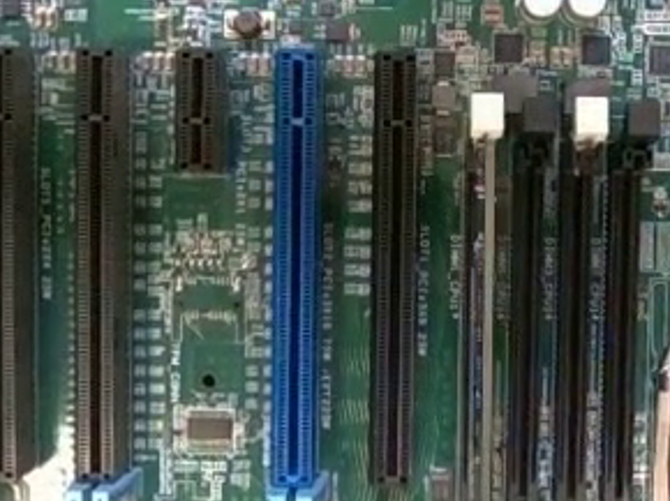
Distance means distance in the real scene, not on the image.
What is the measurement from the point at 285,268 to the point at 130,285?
3.5 centimetres

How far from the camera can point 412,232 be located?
19.3 cm

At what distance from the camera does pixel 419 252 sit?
196 millimetres

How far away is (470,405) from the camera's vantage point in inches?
7.69

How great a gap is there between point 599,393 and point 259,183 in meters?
0.086

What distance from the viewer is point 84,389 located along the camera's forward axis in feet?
0.636

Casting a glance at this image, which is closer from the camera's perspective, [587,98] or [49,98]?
[587,98]

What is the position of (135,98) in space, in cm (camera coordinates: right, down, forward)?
(-4.2, -3.3, 20.0)

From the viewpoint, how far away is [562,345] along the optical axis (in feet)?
0.630

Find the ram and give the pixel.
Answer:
(486, 391)

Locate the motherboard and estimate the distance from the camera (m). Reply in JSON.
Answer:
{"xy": [229, 391], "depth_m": 0.199}

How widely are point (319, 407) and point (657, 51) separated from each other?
0.106 meters

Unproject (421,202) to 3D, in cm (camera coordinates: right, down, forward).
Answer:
(1.9, -1.0, 19.6)

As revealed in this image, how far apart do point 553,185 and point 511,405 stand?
0.048m

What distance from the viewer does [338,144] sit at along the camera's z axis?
0.197 m

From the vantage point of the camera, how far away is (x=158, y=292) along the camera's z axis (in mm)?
200

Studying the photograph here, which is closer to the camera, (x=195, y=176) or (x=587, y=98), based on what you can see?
(x=587, y=98)

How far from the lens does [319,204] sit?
19.4 cm
